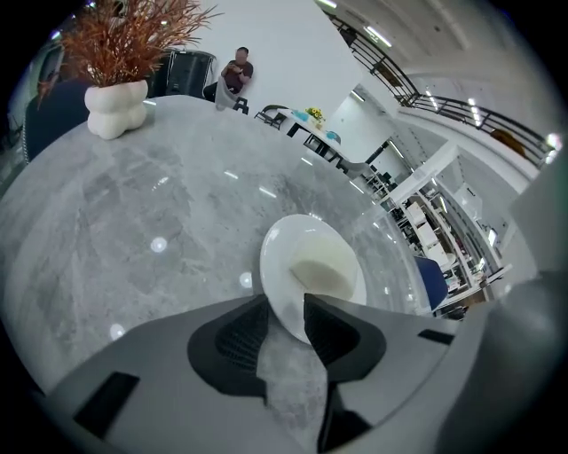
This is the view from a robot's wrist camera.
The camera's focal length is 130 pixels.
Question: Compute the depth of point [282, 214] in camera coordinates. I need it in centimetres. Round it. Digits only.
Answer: 17

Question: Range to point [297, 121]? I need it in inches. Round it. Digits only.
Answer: 33

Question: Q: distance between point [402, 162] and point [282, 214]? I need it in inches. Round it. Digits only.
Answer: 292

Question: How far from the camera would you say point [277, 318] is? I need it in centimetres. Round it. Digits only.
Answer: 10

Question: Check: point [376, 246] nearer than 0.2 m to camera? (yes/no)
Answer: no

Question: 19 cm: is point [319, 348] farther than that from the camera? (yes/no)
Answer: no

